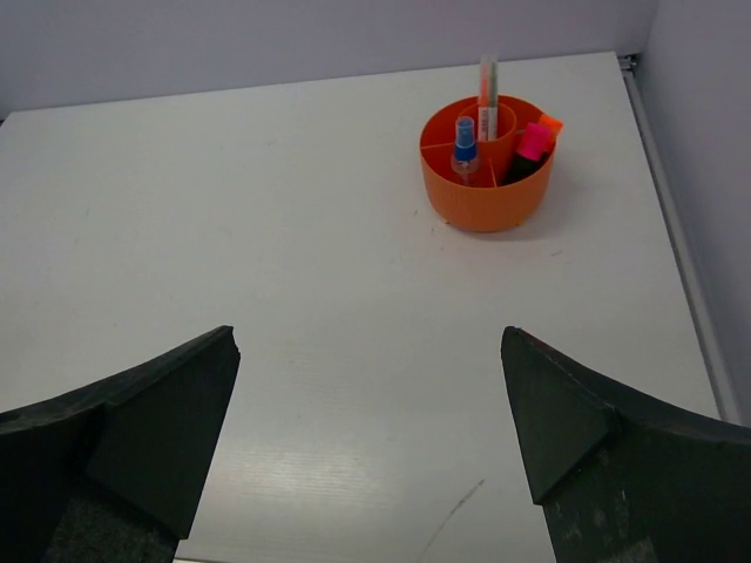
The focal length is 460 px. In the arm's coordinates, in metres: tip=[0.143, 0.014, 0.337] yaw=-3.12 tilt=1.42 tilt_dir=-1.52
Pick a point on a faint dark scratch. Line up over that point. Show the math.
Faint dark scratch: pixel (452, 513)
Going straight down, the gripper lands at: (447, 479)
Offset right in the picture ≈ 0.002 m
Offset up in the picture ≈ -0.028 m
Picture right, in the arm's axes = (cos(yaw), sin(yaw)) = (cos(-3.12), sin(-3.12)) = (-1.000, -0.022)
Picture up, in the arm's axes = (-sin(yaw), cos(yaw)) = (0.022, -1.000)
Move = offset right × picture right + offset up × picture up = 0.002 × (-1.000, -0.022) + (-0.028) × (0.022, -1.000) = (-0.003, 0.028) m
Goal = tip + move = (0.143, 0.014) + (-0.003, 0.028) = (0.140, 0.042) m
Length of the move = √((-0.003)² + 0.028²) = 0.028 m
Lined up before moving (within 0.02 m)? 0.028 ≥ 0.02, so no
